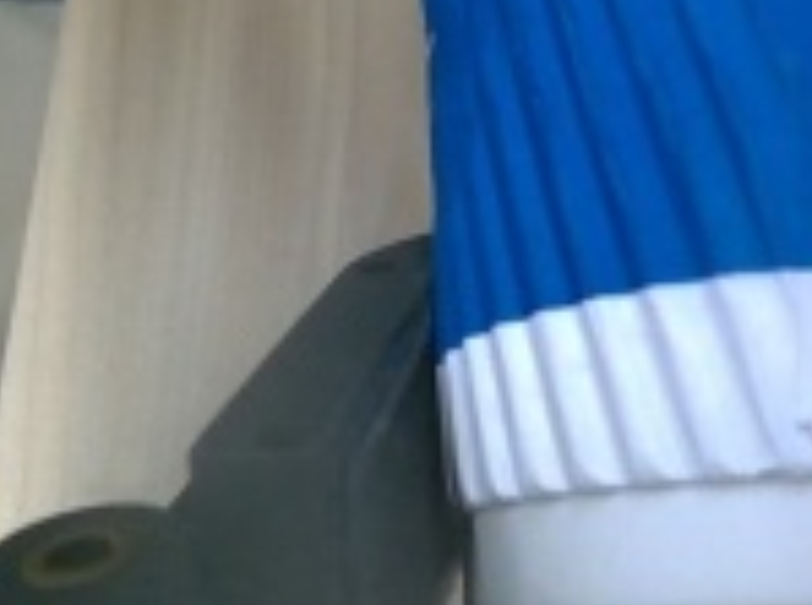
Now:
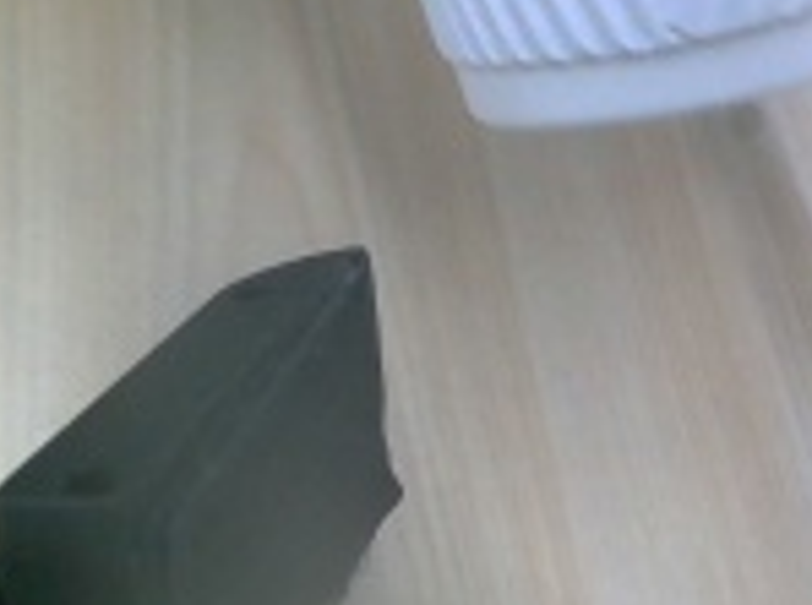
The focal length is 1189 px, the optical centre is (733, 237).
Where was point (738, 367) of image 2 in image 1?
hidden
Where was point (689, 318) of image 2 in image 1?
hidden
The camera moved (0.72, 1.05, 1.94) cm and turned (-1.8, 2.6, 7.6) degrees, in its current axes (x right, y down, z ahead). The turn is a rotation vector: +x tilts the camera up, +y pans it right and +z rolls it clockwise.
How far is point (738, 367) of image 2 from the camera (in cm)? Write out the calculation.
Same point in image 1: hidden, so can't triangulate
Depth ≈ 17.5 cm
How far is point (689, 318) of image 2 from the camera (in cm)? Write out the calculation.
Same point in image 1: hidden, so can't triangulate
Depth ≈ 17.9 cm
